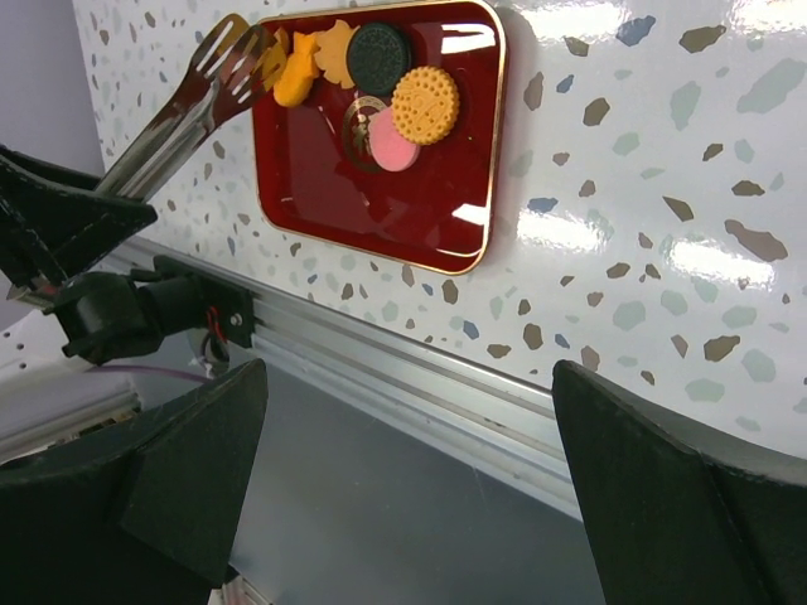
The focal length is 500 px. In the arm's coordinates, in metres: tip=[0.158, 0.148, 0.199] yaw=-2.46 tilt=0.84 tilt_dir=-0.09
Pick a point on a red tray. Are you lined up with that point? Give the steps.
Red tray: at (424, 214)
Where the gripper would land, going straight down: (615, 260)
Gap right in the picture: about -0.138 m
Gap up in the picture: about 0.014 m
Picture right, in the arm's axes = (cos(yaw), sin(yaw)) = (cos(-2.46), sin(-2.46)) = (-0.777, -0.630)
Picture up, in the arm's axes = (-sin(yaw), cos(yaw)) = (0.630, -0.777)
Move = gap right * picture right + gap up * picture up = -0.138 * (-0.777, -0.630) + 0.014 * (0.630, -0.777) = (0.116, 0.076) m
New position = tip + move = (0.158, 0.148) + (0.116, 0.076) = (0.274, 0.224) m
Distance to move = sqrt(0.116^2 + 0.076^2) = 0.139 m
Lined up (within 0.02 m)? 0.139 >= 0.02, so no
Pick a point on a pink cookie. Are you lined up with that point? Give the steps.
Pink cookie: at (394, 151)
Where the gripper would land, going straight down: (615, 260)
Gap right in the picture: about -0.157 m
Gap up in the picture: about 0.058 m
Picture right, in the arm's axes = (cos(yaw), sin(yaw)) = (cos(-2.46), sin(-2.46)) = (-0.777, -0.630)
Picture up, in the arm's axes = (-sin(yaw), cos(yaw)) = (0.630, -0.777)
Move = gap right * picture right + gap up * picture up = -0.157 * (-0.777, -0.630) + 0.058 * (0.630, -0.777) = (0.159, 0.054) m
New position = tip + move = (0.158, 0.148) + (0.159, 0.054) = (0.317, 0.202) m
Distance to move = sqrt(0.159^2 + 0.054^2) = 0.168 m
Lined up (within 0.02 m)? 0.168 >= 0.02, so no
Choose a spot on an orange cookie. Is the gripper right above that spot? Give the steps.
Orange cookie: at (424, 97)
Where the gripper would land, going straight down: (615, 260)
Gap right in the picture: about -0.125 m
Gap up in the picture: about 0.092 m
Picture right, in the arm's axes = (cos(yaw), sin(yaw)) = (cos(-2.46), sin(-2.46)) = (-0.777, -0.630)
Picture up, in the arm's axes = (-sin(yaw), cos(yaw)) = (0.630, -0.777)
Move = gap right * picture right + gap up * picture up = -0.125 * (-0.777, -0.630) + 0.092 * (0.630, -0.777) = (0.155, 0.007) m
New position = tip + move = (0.158, 0.148) + (0.155, 0.007) = (0.313, 0.155) m
Distance to move = sqrt(0.155^2 + 0.007^2) = 0.155 m
Lined up (within 0.02 m)? 0.155 >= 0.02, so no
